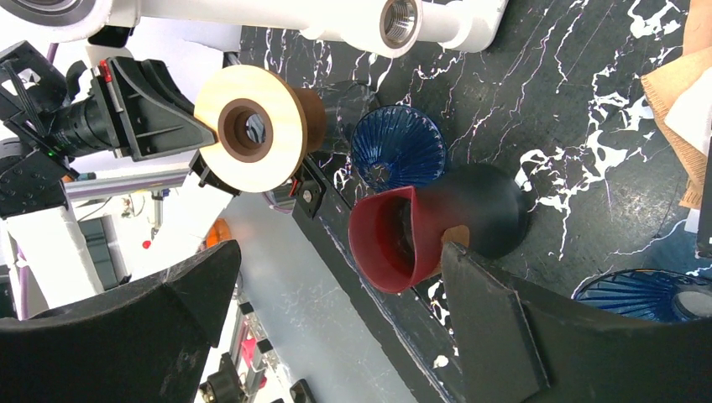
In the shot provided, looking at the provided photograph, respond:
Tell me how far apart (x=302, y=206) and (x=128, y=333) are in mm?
520

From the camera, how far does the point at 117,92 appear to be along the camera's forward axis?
0.35m

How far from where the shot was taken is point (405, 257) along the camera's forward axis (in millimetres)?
303

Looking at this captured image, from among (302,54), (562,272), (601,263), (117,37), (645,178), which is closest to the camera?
(645,178)

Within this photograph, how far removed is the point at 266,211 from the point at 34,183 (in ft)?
1.26

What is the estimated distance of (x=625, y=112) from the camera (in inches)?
9.48

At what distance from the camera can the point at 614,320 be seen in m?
0.06

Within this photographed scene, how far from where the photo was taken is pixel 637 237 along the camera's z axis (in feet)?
0.81

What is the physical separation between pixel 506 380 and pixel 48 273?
20.53 inches

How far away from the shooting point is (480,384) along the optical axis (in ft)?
0.34

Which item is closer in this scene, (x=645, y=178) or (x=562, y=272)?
(x=645, y=178)

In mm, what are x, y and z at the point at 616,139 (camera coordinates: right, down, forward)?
(179, -45, 247)

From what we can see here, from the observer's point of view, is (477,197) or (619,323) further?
(477,197)

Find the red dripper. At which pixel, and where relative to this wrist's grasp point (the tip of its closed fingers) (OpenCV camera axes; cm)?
[404, 239], offset (4.9, 1.2, 16.3)

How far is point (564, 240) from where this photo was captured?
287mm

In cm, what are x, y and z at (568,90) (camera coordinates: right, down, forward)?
(15.6, -8.4, 26.5)

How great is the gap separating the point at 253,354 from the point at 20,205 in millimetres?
635

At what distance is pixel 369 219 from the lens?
291mm
